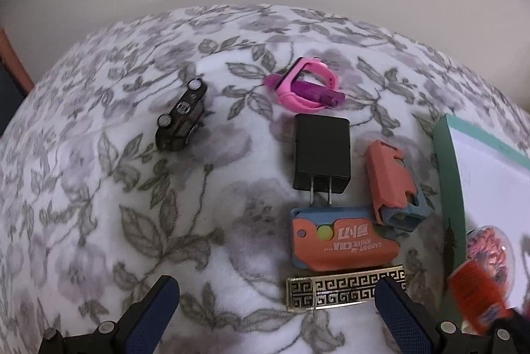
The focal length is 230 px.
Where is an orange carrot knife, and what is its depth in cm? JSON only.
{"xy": [345, 242], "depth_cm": 13.8}
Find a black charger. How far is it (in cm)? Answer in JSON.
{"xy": [322, 155], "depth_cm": 15.1}
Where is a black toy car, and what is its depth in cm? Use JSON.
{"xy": [181, 117], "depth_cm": 16.7}
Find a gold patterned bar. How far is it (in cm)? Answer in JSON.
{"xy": [345, 288], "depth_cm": 13.8}
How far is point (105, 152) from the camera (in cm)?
18.6
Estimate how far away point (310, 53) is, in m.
0.231
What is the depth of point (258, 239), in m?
0.160
